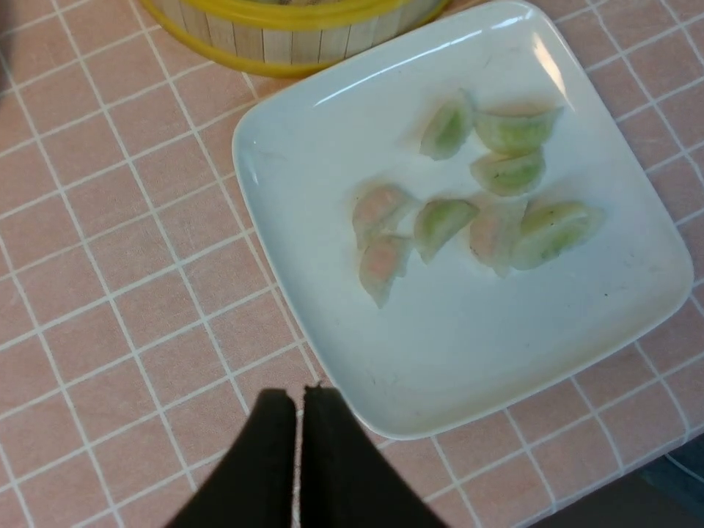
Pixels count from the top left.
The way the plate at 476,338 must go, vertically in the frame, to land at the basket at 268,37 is up.
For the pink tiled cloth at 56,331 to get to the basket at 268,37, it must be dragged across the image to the right.
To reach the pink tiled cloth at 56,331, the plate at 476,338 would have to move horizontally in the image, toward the left.
